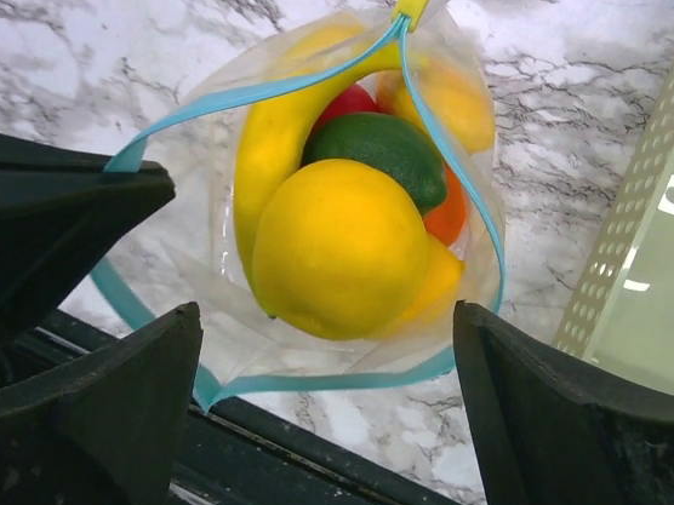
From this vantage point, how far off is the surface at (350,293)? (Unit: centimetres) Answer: From the viewpoint of this photo, the surface at (350,293) is 18.6 cm away.
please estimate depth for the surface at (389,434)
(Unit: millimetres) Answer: The estimated depth of the surface at (389,434) from the camera is 374 mm.
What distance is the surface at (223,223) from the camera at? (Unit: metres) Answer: The surface at (223,223) has a depth from the camera of 0.388 m.
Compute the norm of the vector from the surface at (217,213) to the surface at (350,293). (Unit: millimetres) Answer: In the real scene, the surface at (217,213) and the surface at (350,293) are separated by 231 mm, point to point.
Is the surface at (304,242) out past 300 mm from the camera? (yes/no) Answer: no
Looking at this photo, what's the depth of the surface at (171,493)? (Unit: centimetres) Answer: The surface at (171,493) lies at roughly 40.3 cm from the camera.
